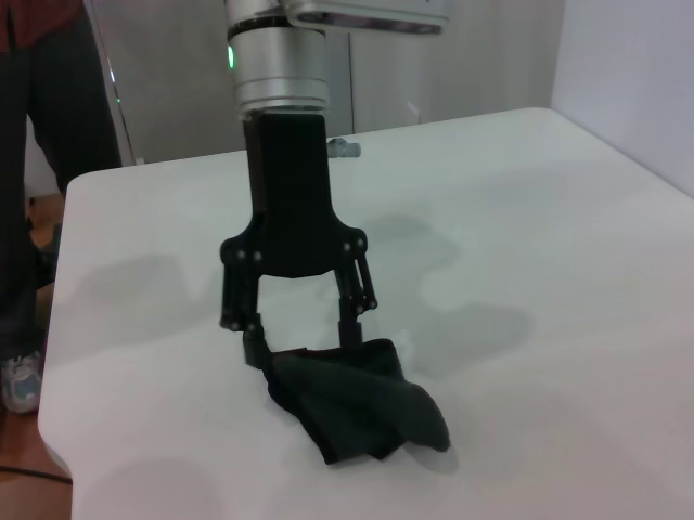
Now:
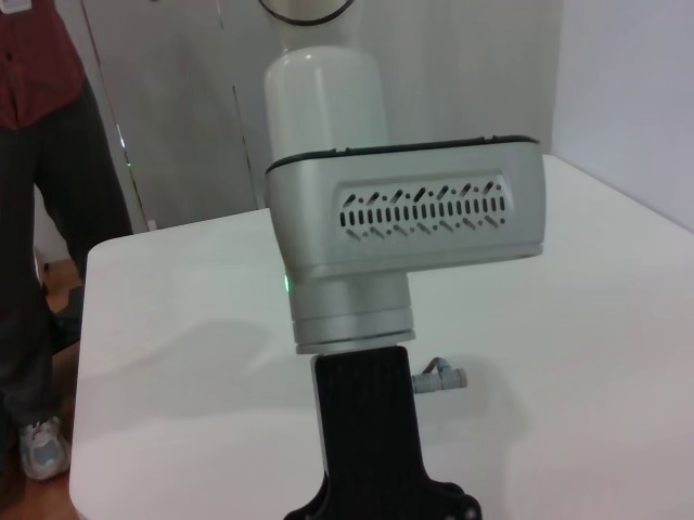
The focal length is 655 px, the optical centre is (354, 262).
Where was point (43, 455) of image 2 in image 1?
[24, 389]
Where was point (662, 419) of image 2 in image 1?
[641, 376]
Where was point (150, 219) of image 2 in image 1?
[138, 157]
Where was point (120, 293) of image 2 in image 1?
[99, 225]
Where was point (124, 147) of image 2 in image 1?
[113, 82]
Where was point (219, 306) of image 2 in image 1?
[200, 243]
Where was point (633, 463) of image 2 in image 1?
[609, 418]
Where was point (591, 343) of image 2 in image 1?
[575, 299]
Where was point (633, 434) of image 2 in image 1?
[611, 390]
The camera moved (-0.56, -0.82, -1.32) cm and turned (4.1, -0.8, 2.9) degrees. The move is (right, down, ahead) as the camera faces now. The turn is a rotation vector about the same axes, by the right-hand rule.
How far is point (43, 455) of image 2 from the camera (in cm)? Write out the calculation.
In image 1: (24, 389)
Lens distortion: small
With the camera's turn undone = (24, 389) rotated by (-4.1, 0.8, -2.9) degrees = (38, 454)
Parallax in x = 38 - 43 = -5 px, too small to triangulate
Estimated depth ≈ 139.5 cm
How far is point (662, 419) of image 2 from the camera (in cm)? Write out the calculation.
In image 1: (641, 376)
Lens distortion: small
With the camera's turn undone = (641, 376) rotated by (-4.1, 0.8, -2.9) degrees = (663, 411)
Parallax in y = 411 - 419 = -8 px, too small to triangulate
Estimated depth ≈ 44.4 cm
